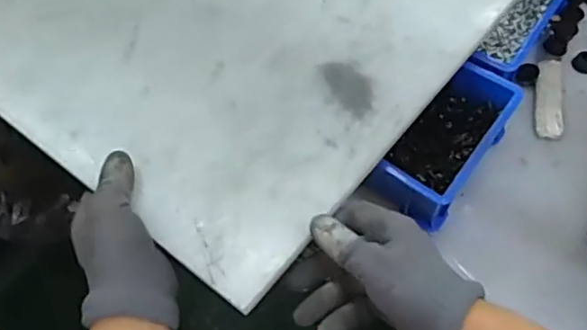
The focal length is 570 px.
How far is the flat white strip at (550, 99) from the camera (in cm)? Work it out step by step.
Edge pixels: (547, 59), (549, 140)
Actual size ≈ 8.4 cm
Size in pixels = sqrt((549 - 547)^2 + (140 - 59)^2) = 81 px
Distance = focal length * actual size / size in pixels = 570 * 8.4 / 81 = 59.1 cm
